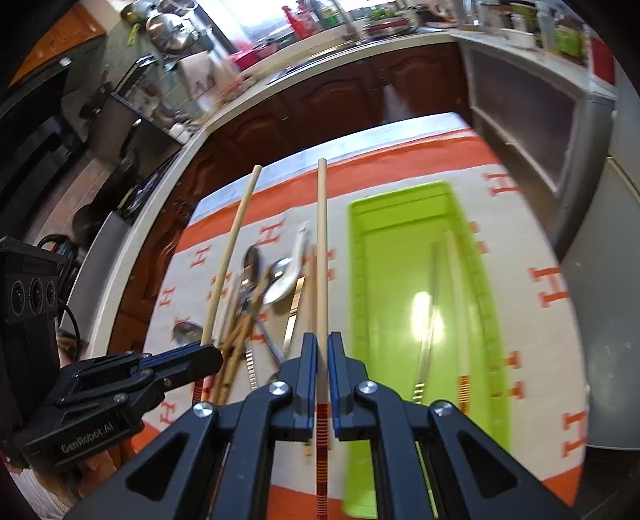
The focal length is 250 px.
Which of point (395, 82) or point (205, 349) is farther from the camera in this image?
point (395, 82)

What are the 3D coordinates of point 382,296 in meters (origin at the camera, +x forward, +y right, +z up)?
(0.240, 0.062, -0.021)

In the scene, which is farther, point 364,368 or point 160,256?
point 160,256

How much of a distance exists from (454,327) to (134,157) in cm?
102.8

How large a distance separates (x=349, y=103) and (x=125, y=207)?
97.8cm

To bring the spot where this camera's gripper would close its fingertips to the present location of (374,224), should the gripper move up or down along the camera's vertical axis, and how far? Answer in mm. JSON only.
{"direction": "up", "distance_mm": 96}

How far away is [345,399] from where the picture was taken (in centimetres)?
7.3

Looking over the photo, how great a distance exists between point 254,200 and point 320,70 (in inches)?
24.95

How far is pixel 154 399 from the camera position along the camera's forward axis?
9.1cm

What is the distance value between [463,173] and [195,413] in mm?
363

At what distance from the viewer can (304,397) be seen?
0.244 feet

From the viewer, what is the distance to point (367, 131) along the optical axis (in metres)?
0.422

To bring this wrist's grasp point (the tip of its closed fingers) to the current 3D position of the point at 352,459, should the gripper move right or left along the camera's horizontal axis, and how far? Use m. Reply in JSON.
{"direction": "right", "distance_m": 0.022}

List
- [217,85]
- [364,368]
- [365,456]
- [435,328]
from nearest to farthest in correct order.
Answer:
1. [364,368]
2. [365,456]
3. [435,328]
4. [217,85]

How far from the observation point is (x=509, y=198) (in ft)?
0.732

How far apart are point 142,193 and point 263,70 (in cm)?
95.8

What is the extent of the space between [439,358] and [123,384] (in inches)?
8.91

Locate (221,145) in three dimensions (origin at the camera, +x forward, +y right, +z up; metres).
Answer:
(0.907, -0.440, 0.578)

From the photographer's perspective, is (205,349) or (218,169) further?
(218,169)

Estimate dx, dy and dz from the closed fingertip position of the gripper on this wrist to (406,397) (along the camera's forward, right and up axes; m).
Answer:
(0.053, 0.072, -0.067)

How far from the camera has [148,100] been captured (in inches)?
28.53

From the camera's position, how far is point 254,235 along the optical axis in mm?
391

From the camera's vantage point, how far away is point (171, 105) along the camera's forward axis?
2.679 ft

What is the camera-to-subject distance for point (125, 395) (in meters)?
0.077

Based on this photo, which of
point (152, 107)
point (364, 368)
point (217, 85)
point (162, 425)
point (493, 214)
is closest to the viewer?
point (364, 368)

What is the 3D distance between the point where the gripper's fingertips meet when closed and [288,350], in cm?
14.1

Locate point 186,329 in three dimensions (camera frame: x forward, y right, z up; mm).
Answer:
(304, -190, -75)
